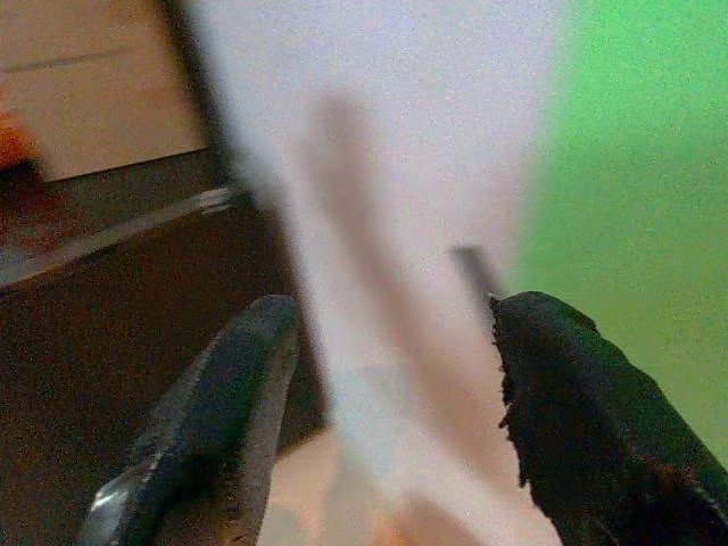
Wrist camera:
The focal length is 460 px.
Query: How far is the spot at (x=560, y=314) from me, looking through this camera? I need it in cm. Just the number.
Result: 8.5
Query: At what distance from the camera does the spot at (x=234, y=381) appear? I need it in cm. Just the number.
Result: 6.7
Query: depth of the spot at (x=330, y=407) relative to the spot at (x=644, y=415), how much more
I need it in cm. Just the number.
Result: 78.1
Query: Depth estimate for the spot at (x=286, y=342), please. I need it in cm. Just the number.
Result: 8.5
